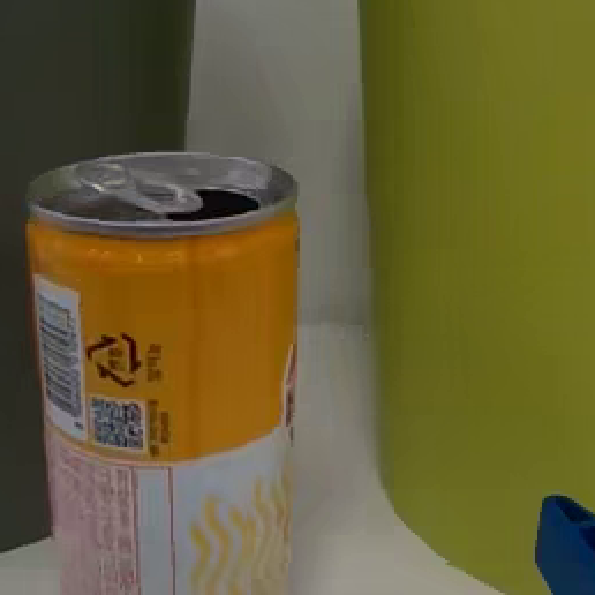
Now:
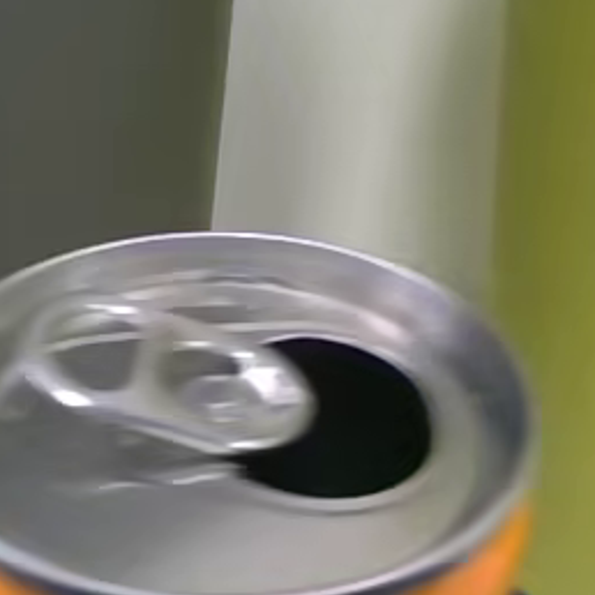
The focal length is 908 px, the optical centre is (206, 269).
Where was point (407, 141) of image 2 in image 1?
[343, 181]
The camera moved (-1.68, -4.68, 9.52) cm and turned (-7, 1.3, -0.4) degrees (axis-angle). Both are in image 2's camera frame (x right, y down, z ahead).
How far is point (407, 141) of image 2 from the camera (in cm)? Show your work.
Match in image 1: (343, 181)
Lens distortion: small
Without the rotation = (343, 181) rotated by (7, -1.3, 0.4) degrees = (325, 68)
Shift in x = 325 - 407 = -82 px
Pixels from centre = 325 - 206 = 119 px
Depth = (focal length * move right - pixels from centre * move ahead) / shift = (908 * (-1.68) - 119 * 9.52) / (-82) = (-1525.44 - 1132.88) / (-82) = -2658.32 / (-82) = 32.4 cm
